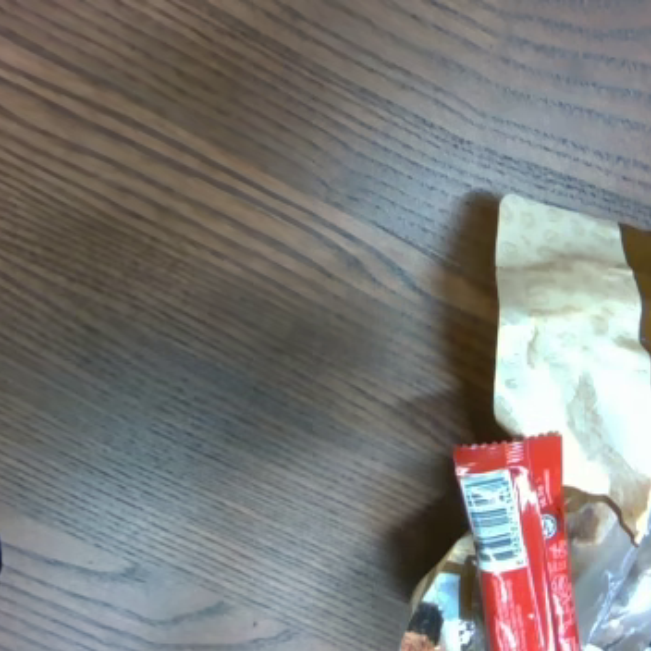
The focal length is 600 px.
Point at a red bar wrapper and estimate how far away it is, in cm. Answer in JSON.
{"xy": [511, 470], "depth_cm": 18.8}
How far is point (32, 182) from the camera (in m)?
0.21
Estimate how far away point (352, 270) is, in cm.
21.7
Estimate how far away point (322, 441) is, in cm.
23.1
